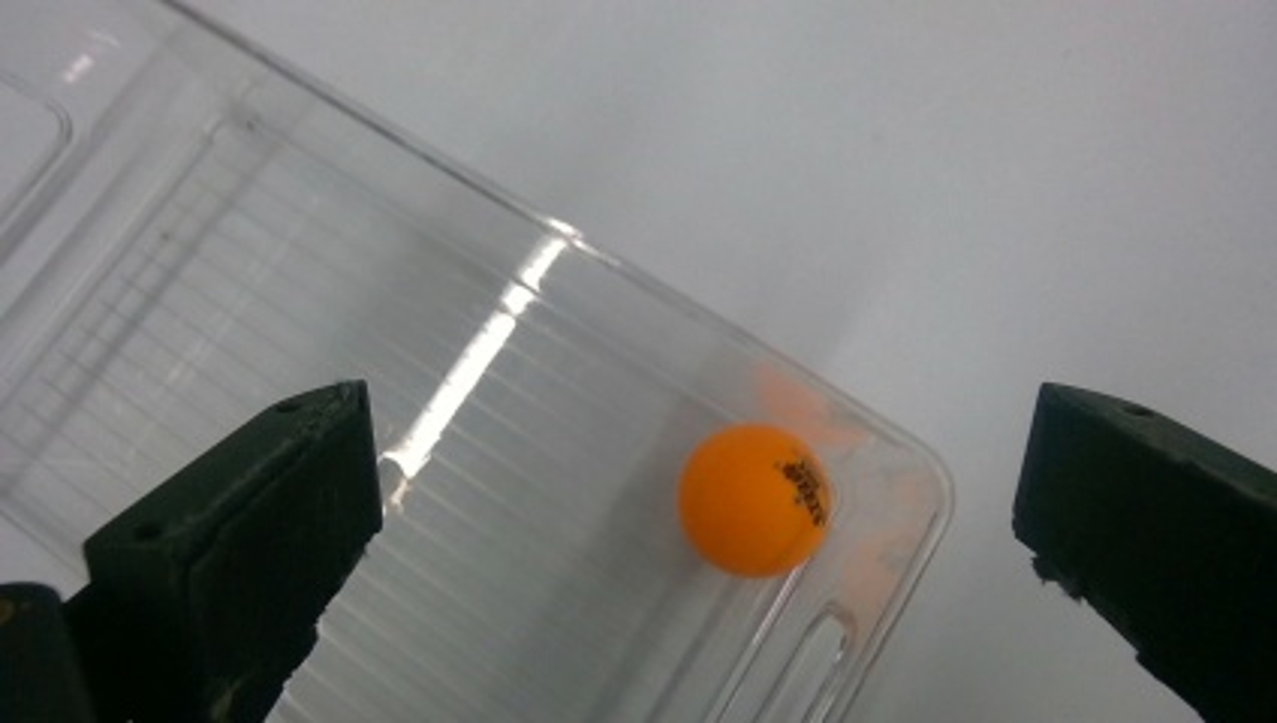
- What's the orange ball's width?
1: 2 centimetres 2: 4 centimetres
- 2
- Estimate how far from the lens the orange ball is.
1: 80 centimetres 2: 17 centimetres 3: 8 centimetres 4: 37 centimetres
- 2
